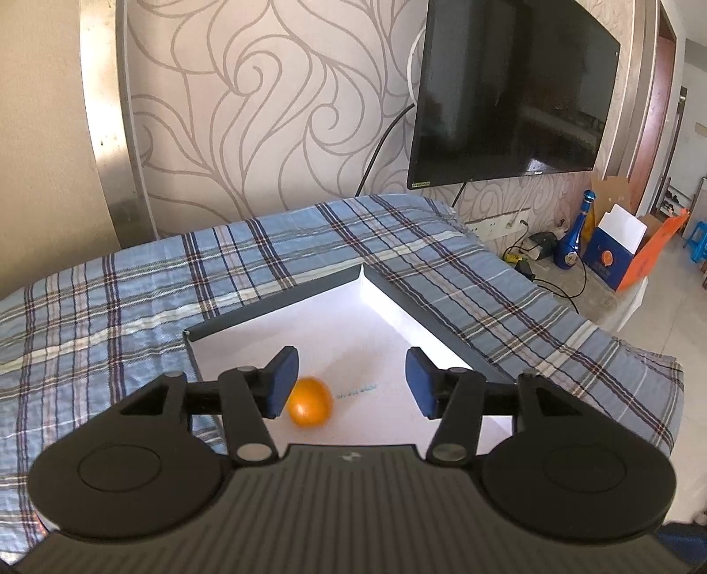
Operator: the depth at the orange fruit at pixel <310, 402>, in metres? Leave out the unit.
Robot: 0.206
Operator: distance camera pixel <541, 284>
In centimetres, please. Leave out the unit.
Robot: 98.4
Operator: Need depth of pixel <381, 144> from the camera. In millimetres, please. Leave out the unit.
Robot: 545
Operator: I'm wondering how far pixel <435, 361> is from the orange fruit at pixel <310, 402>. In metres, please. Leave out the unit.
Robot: 0.110
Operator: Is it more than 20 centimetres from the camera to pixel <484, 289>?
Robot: yep
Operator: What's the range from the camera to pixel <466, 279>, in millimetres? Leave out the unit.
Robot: 363
